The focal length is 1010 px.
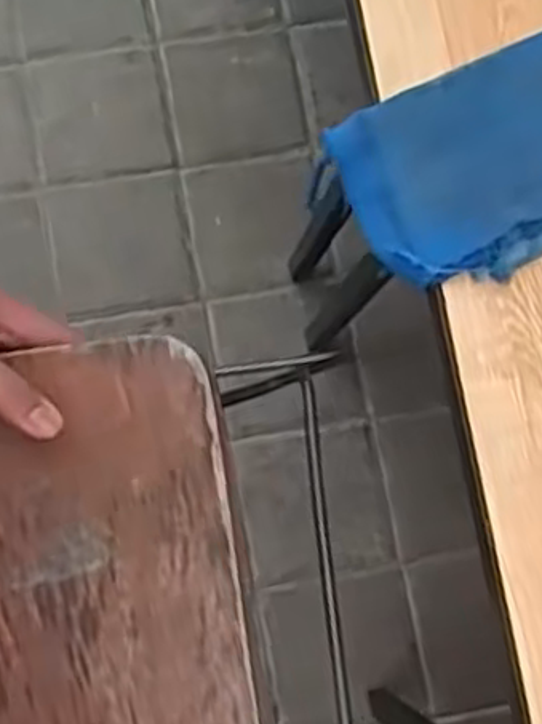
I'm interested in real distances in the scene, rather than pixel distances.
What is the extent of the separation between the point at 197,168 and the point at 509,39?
0.828 m

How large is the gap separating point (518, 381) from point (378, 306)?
72.1 cm

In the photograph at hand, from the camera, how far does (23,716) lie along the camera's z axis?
0.488 m

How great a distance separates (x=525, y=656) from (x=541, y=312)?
0.253 meters

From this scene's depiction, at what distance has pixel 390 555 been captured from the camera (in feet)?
4.946

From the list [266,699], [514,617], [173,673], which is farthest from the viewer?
[266,699]

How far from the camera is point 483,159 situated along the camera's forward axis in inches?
31.22

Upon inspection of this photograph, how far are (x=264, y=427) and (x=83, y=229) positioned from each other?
0.420 metres

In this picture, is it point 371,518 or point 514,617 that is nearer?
point 514,617

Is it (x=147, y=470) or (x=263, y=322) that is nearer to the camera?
(x=147, y=470)

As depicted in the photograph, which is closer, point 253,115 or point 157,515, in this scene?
point 157,515

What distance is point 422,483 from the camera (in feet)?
4.951

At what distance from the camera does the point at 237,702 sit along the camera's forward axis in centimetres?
47.6

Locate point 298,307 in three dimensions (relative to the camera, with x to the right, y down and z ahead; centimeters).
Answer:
(4.0, -8.4, 154.9)

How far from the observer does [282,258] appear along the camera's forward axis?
155.3 centimetres

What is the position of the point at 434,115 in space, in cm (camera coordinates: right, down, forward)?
(12.7, -19.4, 79.9)

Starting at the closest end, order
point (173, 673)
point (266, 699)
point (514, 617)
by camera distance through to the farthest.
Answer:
point (173, 673) → point (514, 617) → point (266, 699)

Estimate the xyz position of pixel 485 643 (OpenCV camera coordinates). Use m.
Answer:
(0.298, 0.394, 1.472)

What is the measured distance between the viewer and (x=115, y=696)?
0.482m

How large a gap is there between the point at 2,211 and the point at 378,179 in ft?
3.022

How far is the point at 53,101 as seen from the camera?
1.605 metres

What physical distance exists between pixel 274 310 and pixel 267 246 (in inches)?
3.94

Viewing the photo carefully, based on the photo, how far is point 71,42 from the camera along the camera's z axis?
159.2 centimetres
